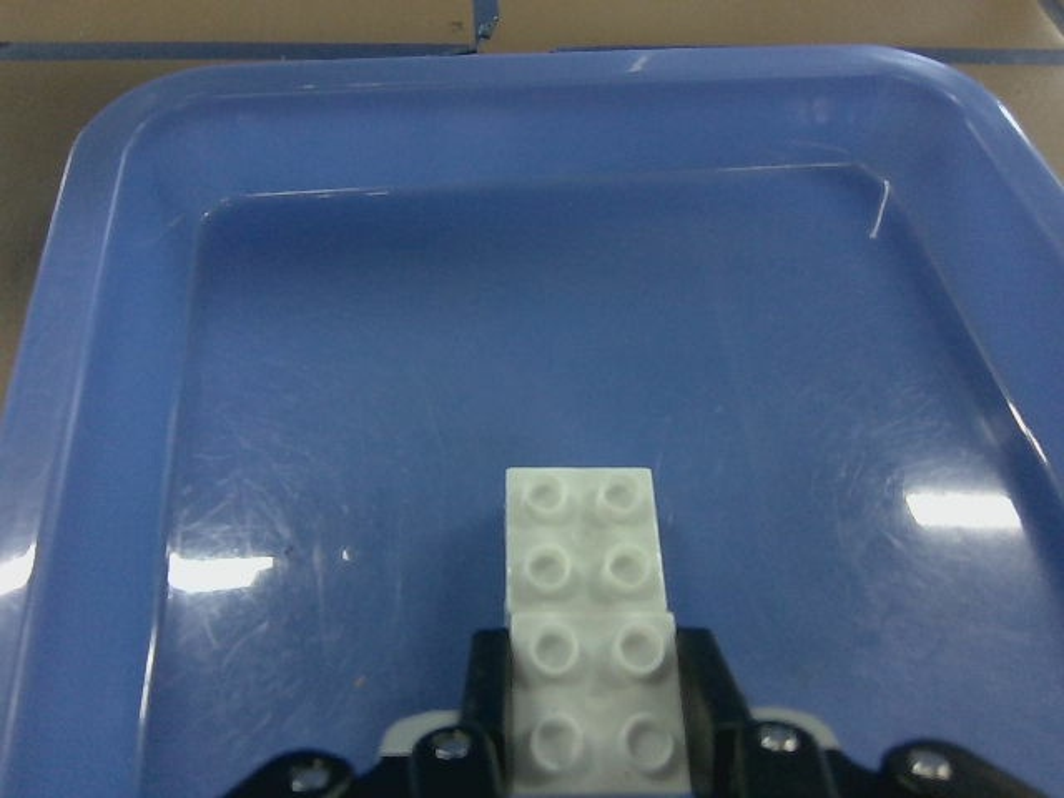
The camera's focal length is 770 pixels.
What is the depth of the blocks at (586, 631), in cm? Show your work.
Physical size ≈ 3.2 cm
Edge pixels: (509, 633), (675, 630)
Apparent size = sqrt((675 - 509)^2 + (633 - 630)^2) = 166 px
Depth = focal length * physical size / apparent size = 770 * 3.2 / 166 = 14.8 cm
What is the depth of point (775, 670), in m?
0.17
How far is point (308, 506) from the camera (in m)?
0.18
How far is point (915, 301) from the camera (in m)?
0.23
